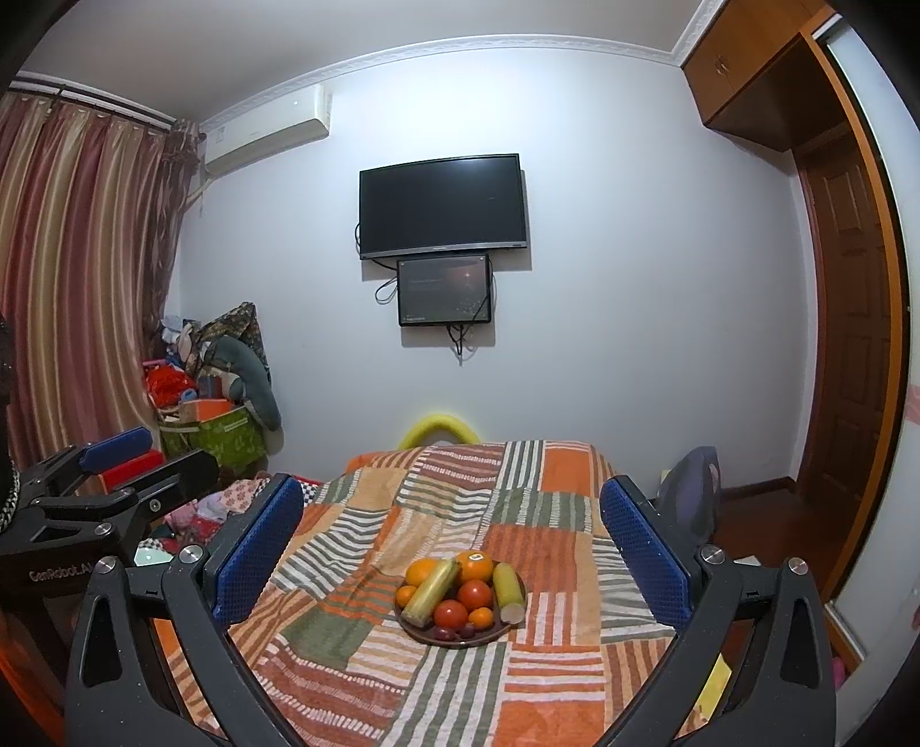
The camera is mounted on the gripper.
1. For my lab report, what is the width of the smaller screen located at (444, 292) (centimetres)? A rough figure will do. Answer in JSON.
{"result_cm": 40}
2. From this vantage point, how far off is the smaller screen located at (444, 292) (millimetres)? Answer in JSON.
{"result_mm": 1420}
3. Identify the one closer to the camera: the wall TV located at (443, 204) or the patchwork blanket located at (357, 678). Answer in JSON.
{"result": "patchwork blanket"}
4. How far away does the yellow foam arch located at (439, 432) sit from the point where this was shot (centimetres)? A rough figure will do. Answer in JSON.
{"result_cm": 158}
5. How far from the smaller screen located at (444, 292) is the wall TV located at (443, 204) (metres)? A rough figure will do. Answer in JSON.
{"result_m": 0.38}
